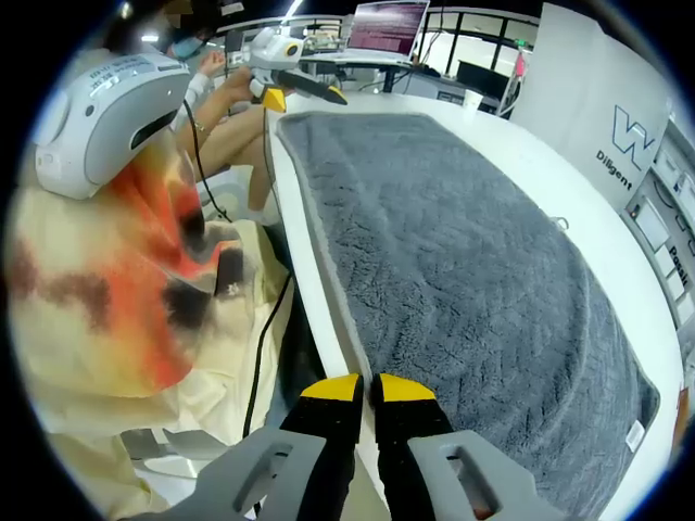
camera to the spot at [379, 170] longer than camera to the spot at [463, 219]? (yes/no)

Yes.

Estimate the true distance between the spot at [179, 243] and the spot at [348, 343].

19.4 cm.

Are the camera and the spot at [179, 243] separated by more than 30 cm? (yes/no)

No.

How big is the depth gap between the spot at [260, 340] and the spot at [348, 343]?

10.3 cm.

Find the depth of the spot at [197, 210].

21.4 cm.

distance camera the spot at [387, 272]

15.4 cm.

